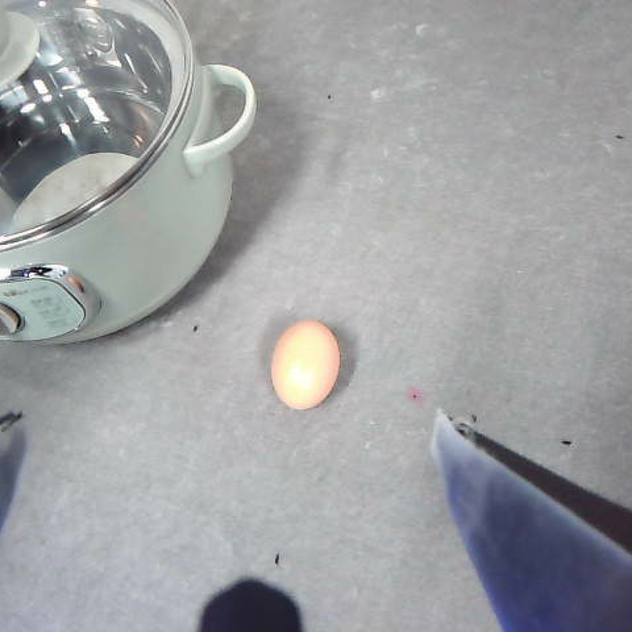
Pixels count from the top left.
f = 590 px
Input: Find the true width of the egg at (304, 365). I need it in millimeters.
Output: about 44 millimeters
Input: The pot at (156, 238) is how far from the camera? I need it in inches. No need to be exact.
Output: about 14 inches
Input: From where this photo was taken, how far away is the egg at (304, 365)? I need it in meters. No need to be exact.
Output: about 0.37 meters
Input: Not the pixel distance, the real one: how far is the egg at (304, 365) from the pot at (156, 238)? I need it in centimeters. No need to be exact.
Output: about 12 centimeters
